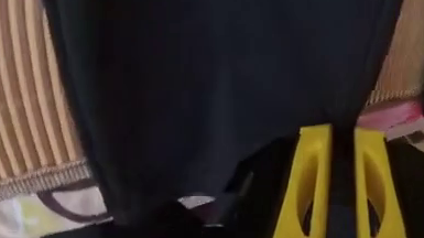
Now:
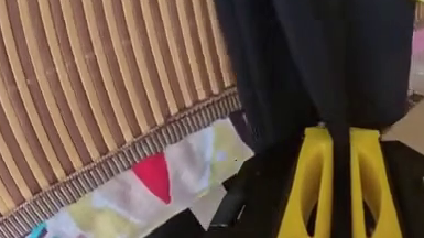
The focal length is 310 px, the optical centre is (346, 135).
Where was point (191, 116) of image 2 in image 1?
out of view
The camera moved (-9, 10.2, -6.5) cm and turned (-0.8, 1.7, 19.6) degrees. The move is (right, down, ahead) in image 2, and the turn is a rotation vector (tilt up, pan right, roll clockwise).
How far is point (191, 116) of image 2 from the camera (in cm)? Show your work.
Same point in image 1: out of view, so can't triangulate
Estimated depth ≈ 16.3 cm
